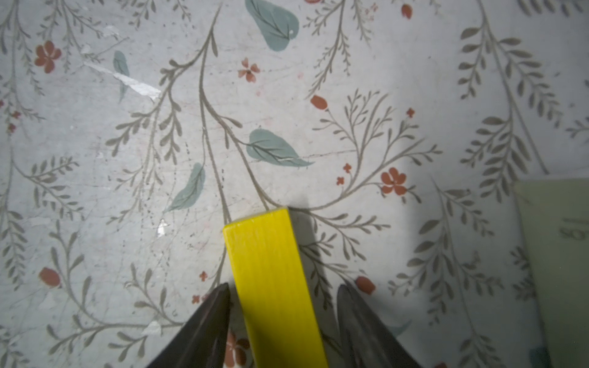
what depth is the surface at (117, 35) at Approximately 10.4 centimetres.
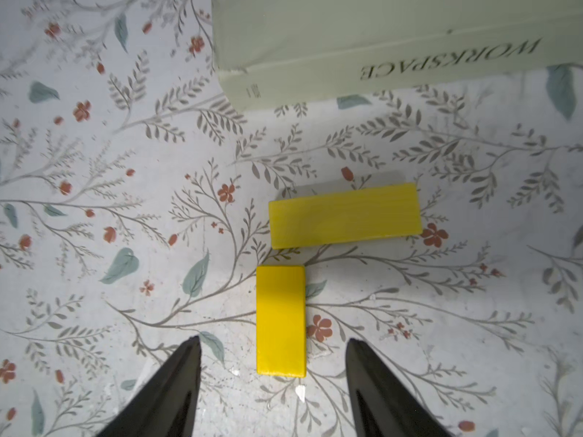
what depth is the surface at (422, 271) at Approximately 15.9 centimetres.
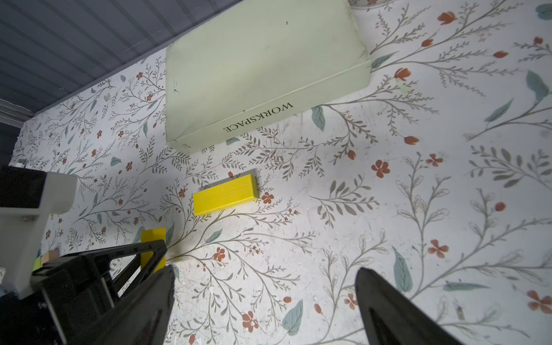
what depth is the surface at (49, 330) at Approximately 13.1 centimetres.
